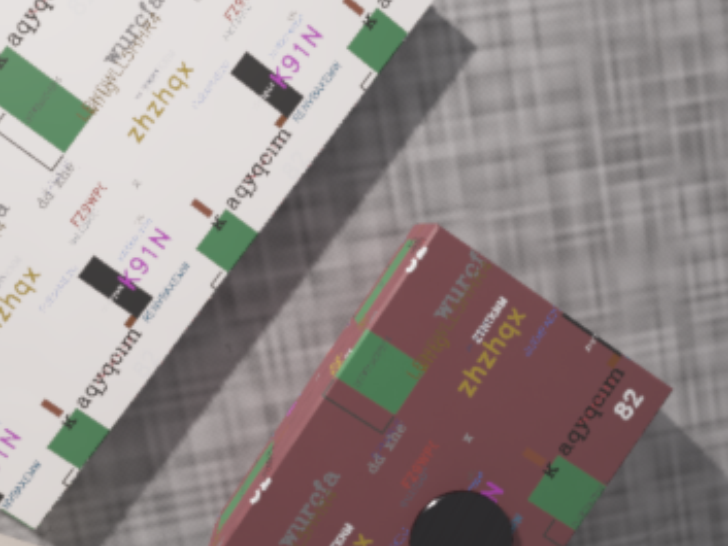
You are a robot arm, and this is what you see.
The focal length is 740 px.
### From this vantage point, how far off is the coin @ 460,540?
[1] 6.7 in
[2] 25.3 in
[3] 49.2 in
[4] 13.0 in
[1]

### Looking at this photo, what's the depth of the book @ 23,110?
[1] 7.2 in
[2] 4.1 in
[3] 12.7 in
[1]

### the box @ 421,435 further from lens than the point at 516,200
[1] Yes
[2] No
[2]

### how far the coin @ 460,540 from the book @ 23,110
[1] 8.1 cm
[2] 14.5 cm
[2]

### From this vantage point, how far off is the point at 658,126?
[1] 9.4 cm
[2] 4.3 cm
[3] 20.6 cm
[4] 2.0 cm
[3]

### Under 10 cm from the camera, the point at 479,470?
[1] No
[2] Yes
[1]

